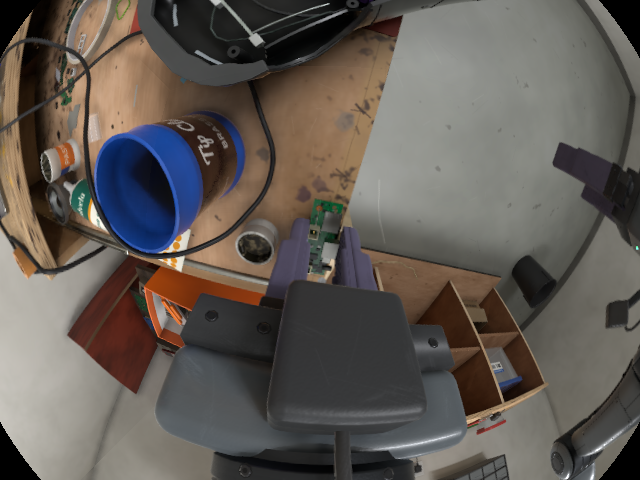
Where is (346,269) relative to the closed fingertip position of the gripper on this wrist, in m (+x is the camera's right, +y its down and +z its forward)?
(0.012, 0.016, -0.045)

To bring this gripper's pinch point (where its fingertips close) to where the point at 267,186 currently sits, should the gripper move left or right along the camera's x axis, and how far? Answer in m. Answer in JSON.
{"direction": "left", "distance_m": 0.035}

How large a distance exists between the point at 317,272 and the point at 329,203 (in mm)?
59

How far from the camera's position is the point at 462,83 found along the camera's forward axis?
0.566 metres

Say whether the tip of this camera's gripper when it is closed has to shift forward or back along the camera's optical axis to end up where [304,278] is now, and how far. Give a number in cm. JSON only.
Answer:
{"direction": "back", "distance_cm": 5.6}

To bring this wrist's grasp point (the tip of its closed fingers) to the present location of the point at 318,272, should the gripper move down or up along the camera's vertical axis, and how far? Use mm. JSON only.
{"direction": "down", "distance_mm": 26}

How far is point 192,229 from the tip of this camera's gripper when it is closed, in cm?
10.6

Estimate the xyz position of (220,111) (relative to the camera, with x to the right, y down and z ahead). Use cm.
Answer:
(-6.1, -7.9, 11.1)

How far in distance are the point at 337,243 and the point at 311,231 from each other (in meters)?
0.020

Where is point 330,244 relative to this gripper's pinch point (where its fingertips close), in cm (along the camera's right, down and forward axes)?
(0.5, 0.4, -0.6)

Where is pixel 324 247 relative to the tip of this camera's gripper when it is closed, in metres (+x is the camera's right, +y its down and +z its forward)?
(0.001, 0.006, -0.005)

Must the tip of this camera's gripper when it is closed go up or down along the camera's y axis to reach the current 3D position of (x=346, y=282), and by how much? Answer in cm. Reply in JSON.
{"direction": "down", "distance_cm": 2.1}

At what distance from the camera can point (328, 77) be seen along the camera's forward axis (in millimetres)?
101

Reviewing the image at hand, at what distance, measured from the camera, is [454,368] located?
2.594 feet

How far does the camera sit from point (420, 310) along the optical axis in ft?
3.963

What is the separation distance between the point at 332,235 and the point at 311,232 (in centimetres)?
1.5

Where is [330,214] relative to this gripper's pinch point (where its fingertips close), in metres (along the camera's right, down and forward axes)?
(0.005, -0.016, -0.015)

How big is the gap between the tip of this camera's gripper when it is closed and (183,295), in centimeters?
26.7

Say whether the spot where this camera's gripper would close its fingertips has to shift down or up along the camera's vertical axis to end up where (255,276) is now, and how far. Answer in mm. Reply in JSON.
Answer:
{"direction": "down", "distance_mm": 32}

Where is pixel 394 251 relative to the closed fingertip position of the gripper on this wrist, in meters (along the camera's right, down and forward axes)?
(0.346, 0.054, 0.838)
